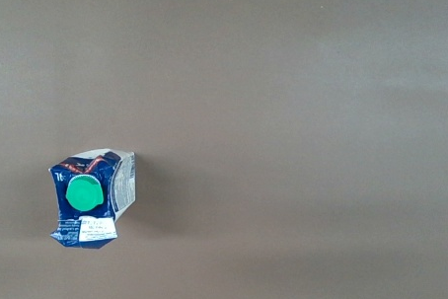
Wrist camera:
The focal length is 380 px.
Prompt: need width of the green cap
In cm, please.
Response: 3.5 centimeters

